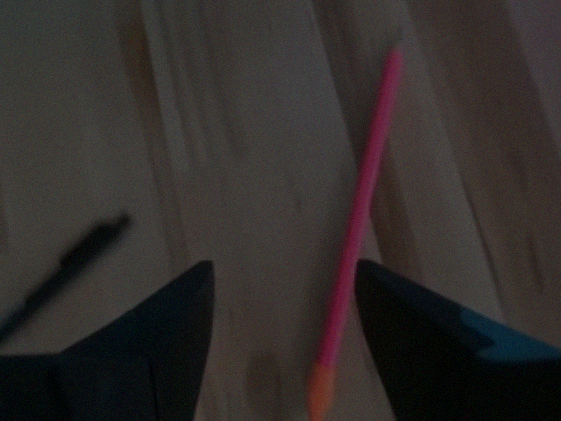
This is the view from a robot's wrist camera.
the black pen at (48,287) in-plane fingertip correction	left by 4.5 inches, down by 1.8 inches
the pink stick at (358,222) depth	6.8 inches
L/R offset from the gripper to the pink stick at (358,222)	right by 1.4 inches
